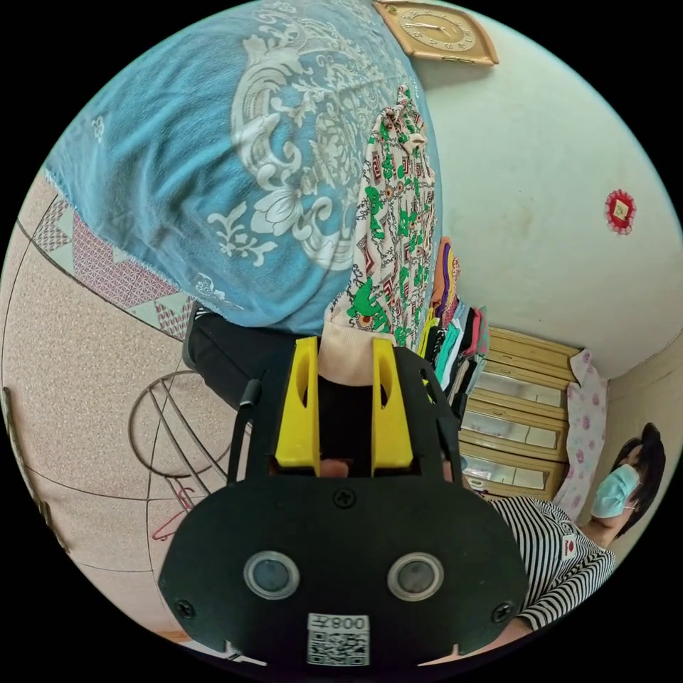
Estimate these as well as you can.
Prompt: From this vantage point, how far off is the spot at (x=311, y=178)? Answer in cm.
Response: Along the camera's viewing axis, the spot at (x=311, y=178) is 15.1 cm out.

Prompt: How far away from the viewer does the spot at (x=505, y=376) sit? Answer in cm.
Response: The spot at (x=505, y=376) lies at roughly 188.5 cm from the camera.

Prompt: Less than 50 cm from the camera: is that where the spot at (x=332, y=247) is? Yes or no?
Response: yes

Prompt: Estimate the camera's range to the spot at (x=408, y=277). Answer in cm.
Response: From the lens, the spot at (x=408, y=277) is about 54.3 cm away.

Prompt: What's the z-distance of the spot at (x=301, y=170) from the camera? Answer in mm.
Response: Looking through the camera, the spot at (x=301, y=170) is about 135 mm away.

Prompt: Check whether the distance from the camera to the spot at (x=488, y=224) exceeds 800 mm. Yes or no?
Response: yes

